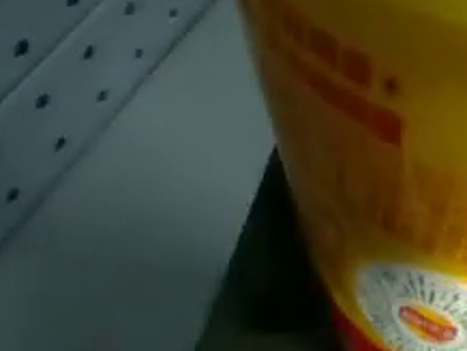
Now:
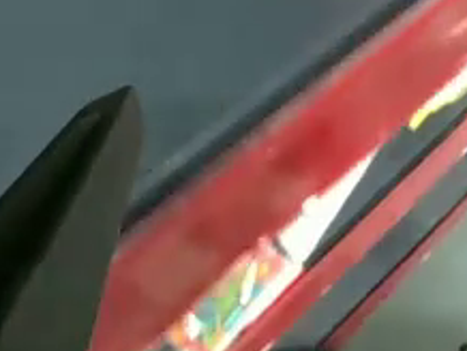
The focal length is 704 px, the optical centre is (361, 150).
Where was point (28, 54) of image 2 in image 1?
out of view
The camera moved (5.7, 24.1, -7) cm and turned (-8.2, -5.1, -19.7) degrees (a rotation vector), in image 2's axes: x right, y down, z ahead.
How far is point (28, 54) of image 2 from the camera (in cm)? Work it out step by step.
Same point in image 1: out of view, so can't triangulate
Depth ~ 21.8 cm
